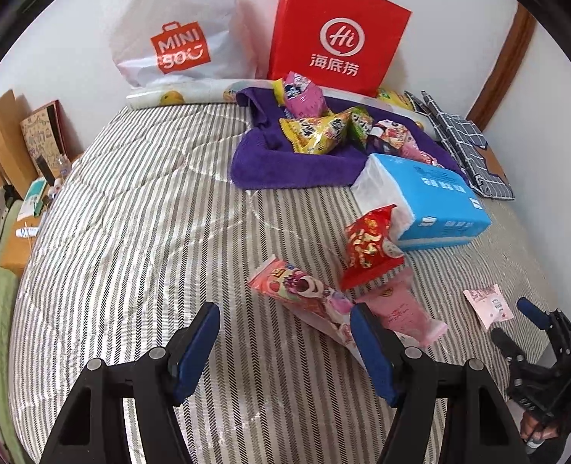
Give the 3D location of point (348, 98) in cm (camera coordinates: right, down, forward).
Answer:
(11.4, -24.7, 37.0)

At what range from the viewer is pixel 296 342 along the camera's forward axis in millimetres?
144

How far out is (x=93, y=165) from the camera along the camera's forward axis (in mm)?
218

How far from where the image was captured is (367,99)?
1.258 feet

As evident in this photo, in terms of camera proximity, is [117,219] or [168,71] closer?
[117,219]

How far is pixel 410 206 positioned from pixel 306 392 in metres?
0.157

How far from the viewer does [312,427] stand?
0.109 metres

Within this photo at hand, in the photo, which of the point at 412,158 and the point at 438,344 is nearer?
the point at 438,344

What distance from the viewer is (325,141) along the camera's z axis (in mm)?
249

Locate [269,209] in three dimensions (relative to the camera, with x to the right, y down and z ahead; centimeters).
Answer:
(-1.5, -2.0, 21.4)

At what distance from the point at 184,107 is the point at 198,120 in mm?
63

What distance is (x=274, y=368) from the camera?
13.1 centimetres

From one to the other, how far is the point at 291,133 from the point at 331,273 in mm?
172

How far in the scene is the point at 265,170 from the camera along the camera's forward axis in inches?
8.46

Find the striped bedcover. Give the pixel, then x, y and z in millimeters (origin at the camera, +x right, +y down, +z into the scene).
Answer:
(137, 210), at (-140, -23, 189)

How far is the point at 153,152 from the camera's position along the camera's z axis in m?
0.245

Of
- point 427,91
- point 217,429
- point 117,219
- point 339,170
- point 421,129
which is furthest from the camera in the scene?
point 427,91

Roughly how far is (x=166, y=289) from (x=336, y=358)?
12.9cm
